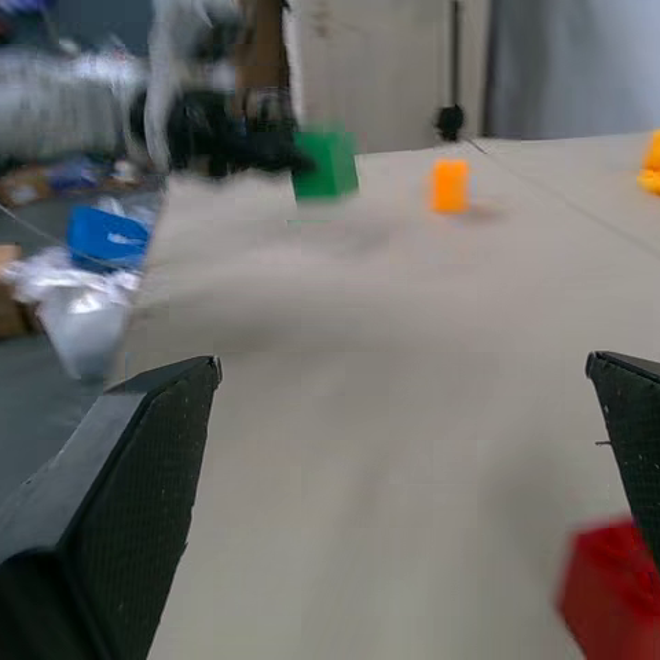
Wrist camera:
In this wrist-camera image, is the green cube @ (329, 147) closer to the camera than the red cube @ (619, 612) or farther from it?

Farther.

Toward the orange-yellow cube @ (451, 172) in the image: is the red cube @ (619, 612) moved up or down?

Up.

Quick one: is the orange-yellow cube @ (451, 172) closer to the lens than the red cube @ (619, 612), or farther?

Farther.

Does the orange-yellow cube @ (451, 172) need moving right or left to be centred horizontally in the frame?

Left.

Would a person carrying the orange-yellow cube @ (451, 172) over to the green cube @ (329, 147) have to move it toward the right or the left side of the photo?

Left.

